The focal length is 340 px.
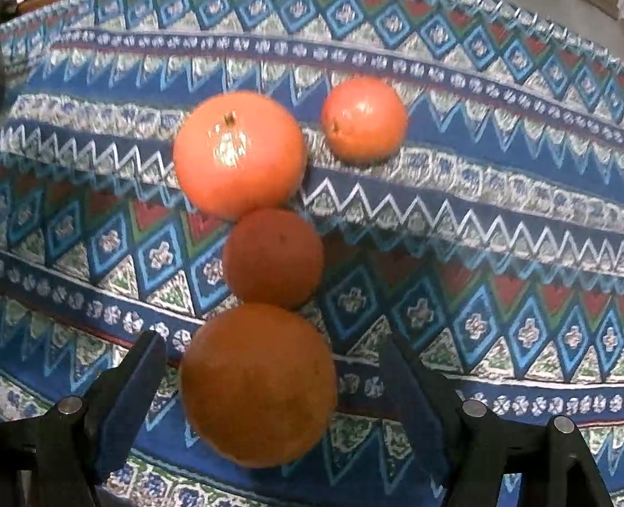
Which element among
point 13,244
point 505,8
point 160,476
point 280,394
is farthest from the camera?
point 505,8

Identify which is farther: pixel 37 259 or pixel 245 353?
pixel 37 259

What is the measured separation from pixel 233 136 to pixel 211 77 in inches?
4.28

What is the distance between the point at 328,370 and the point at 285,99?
170 millimetres

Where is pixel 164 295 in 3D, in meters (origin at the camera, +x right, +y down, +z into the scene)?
(-0.079, 0.023, 0.173)

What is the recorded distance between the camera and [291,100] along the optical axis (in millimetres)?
209

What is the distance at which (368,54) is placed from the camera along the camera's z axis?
215 mm

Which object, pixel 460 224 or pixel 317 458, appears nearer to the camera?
pixel 317 458

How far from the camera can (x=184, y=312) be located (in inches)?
6.68

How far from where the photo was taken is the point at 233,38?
220mm

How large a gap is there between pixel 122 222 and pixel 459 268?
0.197 meters

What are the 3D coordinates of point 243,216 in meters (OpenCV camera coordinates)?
(-0.031, -0.017, 0.157)

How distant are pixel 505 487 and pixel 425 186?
177mm

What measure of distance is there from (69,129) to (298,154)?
17.8 centimetres

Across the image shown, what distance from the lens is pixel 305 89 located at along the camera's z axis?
211 mm

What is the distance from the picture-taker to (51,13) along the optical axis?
0.242 m

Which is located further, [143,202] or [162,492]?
[143,202]

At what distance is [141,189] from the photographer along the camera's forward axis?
0.190 meters

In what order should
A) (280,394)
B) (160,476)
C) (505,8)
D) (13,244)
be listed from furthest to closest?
(505,8), (13,244), (160,476), (280,394)

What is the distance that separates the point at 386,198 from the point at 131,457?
0.193 meters

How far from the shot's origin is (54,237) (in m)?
0.175

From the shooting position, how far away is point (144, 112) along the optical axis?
8.05 inches

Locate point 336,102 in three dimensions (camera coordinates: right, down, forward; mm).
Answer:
(14, -77, 165)
